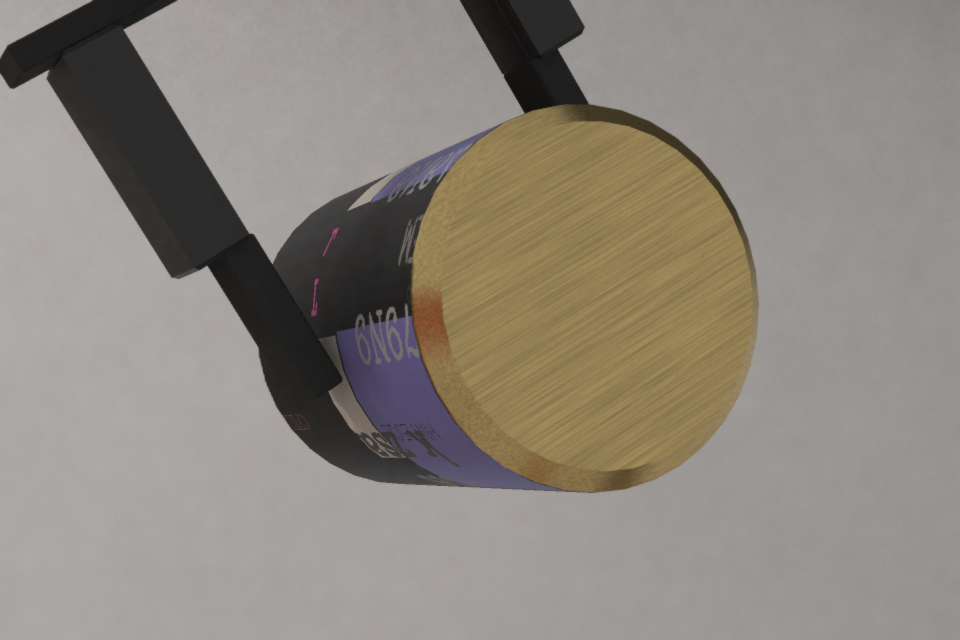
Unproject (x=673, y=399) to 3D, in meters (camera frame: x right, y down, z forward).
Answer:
(0.037, 0.015, 0.309)

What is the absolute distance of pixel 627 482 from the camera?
12.09 inches

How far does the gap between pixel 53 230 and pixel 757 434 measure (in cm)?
32.7

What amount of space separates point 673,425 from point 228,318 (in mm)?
437

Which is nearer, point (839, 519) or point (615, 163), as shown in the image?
point (615, 163)

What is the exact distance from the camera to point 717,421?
12.41 inches

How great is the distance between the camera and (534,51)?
355 millimetres

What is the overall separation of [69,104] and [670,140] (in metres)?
0.121

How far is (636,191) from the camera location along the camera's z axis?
12.18 inches

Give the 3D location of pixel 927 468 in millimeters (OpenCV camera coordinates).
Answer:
(192, 64, 695)

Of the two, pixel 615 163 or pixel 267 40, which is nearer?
pixel 615 163

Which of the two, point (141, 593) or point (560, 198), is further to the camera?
point (141, 593)

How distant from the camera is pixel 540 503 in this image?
2.264 ft

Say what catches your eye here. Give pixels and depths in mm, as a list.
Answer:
- can [526,309]: 298 mm

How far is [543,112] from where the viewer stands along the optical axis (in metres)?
0.306

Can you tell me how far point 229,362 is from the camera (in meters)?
0.712

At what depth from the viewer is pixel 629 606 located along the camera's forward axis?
0.675 metres
